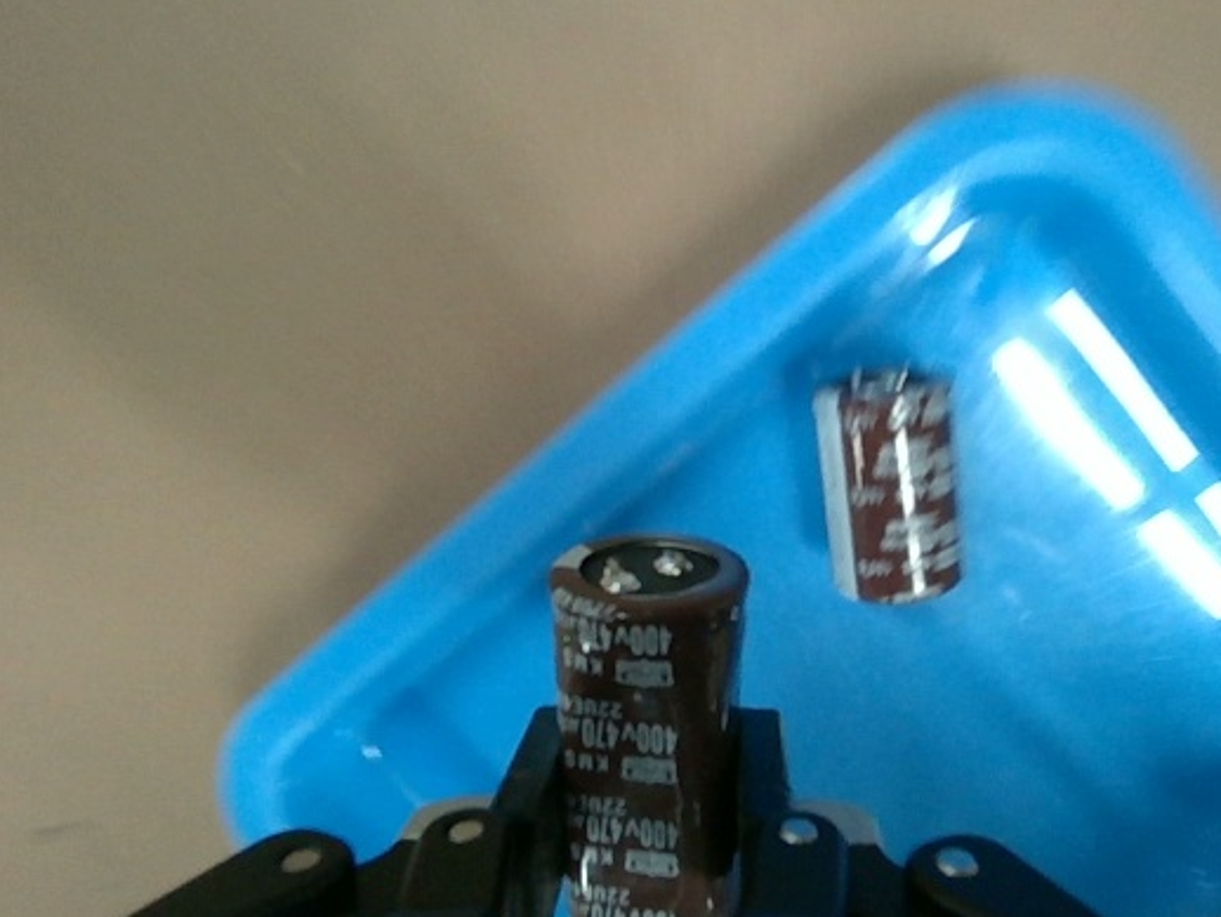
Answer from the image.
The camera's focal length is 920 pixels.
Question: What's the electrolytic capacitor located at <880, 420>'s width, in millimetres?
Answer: 27

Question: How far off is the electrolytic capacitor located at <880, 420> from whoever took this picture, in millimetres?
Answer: 183

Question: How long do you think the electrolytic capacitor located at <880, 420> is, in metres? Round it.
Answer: 0.05

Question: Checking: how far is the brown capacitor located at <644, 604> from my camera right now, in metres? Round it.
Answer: 0.13

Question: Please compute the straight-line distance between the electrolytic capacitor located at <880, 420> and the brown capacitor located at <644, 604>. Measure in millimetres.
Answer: 77

